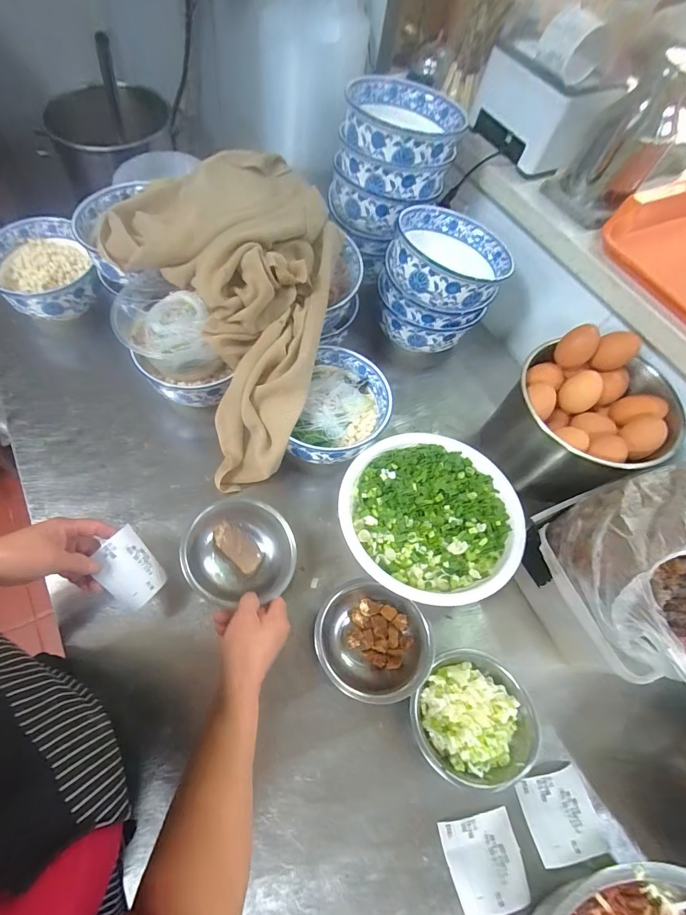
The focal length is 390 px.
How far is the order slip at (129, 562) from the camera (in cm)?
43.0
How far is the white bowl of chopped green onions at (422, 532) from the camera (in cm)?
49.6
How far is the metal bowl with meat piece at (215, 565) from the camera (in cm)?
46.4
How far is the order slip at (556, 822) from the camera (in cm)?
40.1
